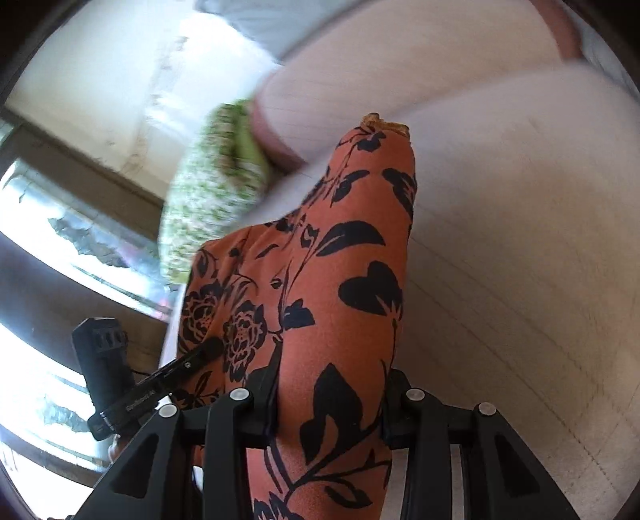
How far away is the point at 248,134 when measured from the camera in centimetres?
55.6

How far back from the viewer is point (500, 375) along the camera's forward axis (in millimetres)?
130

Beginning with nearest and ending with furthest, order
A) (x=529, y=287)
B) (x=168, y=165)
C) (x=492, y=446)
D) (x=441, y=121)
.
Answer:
(x=492, y=446) < (x=529, y=287) < (x=441, y=121) < (x=168, y=165)

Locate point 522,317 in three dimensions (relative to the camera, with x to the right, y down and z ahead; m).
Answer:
(0.145, 0.029, 0.135)

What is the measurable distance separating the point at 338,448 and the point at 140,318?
125.6 cm

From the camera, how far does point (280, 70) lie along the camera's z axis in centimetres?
42.5

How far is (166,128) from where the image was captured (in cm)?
77.1

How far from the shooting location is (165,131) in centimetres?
78.2

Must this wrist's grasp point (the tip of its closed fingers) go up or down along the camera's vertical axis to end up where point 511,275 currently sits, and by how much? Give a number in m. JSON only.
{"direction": "up", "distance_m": 0.037}

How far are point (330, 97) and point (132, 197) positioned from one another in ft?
3.767

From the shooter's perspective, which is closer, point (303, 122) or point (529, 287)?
point (529, 287)

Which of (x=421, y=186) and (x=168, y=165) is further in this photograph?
(x=168, y=165)

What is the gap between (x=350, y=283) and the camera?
101 millimetres

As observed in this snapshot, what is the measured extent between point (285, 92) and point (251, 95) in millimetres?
306

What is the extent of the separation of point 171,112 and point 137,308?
0.906m

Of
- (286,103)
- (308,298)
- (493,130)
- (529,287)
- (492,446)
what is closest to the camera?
(492,446)

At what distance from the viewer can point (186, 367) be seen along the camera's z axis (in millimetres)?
186

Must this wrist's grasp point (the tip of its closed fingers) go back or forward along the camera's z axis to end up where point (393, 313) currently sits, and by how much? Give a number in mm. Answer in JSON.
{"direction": "back", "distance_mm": 30}

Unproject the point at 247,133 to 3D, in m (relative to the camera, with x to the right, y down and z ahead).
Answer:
(-0.202, -0.383, 0.557)

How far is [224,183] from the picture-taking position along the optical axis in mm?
510

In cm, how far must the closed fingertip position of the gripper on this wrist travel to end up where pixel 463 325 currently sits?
11.4

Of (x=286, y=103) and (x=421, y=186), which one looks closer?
(x=421, y=186)

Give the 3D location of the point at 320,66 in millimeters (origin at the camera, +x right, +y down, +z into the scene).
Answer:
(-6, -422, 362)

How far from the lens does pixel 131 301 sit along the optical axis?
36.57 inches

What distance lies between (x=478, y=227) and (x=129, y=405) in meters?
0.343

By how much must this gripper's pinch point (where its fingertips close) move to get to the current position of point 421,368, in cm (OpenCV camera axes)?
(7.5, 3.6, 4.5)

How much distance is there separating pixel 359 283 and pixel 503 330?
0.129m
